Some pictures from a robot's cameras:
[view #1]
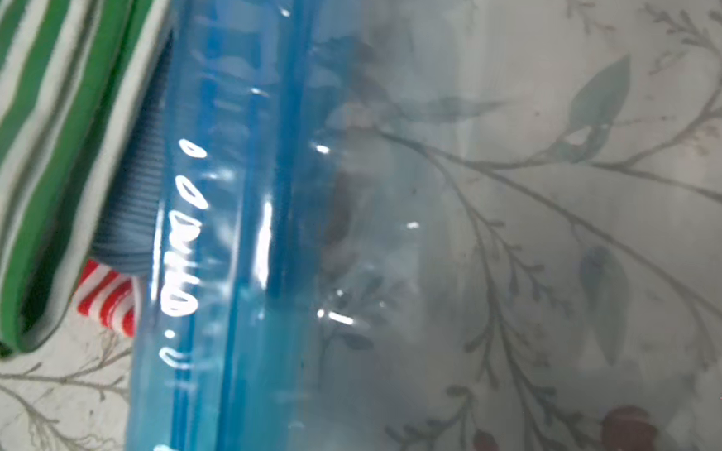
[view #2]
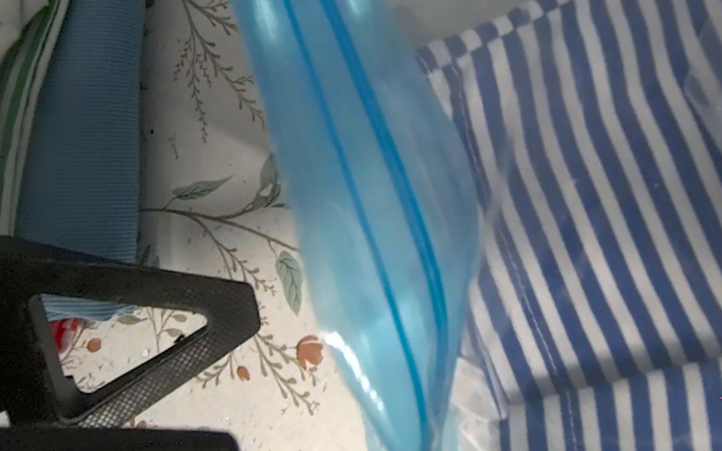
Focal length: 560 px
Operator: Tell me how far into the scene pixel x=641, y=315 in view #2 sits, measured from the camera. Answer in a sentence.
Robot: It's roughly 16.4 cm from the lens.
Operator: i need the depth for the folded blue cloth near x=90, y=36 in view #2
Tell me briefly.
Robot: 22.3 cm, roughly.
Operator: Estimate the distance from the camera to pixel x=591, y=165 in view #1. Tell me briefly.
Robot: Maybe 12.2 cm.
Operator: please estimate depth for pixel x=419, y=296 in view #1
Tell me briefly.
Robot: Approximately 13.1 cm.
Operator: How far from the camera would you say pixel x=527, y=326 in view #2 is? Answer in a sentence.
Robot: The depth is 18.0 cm.
